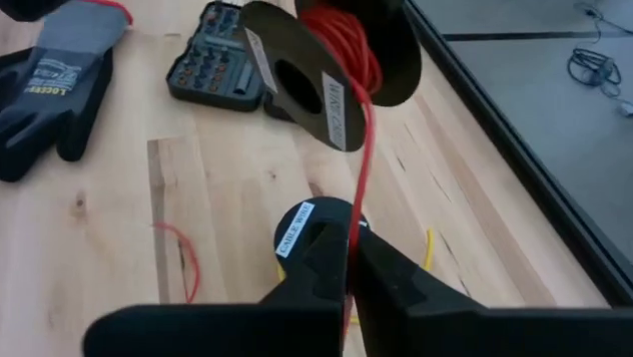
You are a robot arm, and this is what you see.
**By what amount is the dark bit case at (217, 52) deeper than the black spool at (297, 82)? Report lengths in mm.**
About 211 mm.

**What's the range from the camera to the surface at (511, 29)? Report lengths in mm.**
About 2160 mm.

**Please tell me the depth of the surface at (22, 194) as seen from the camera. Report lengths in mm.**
About 246 mm.

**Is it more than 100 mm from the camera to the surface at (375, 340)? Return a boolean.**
False

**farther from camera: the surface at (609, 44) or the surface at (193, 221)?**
The surface at (609, 44).

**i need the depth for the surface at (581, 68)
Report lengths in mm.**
About 2047 mm.

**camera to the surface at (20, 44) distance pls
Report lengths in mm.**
About 327 mm.

